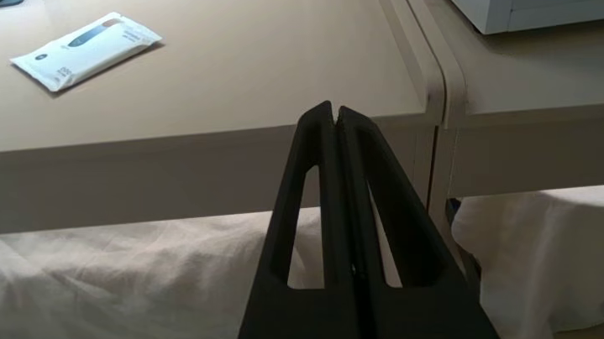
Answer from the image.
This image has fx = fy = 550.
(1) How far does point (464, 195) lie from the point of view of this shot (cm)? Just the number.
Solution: 51.2
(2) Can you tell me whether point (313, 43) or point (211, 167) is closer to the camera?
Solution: point (211, 167)
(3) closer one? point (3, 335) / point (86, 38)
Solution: point (86, 38)
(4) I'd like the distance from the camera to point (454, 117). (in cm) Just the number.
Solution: 43.7
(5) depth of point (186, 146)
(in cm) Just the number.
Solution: 43.9
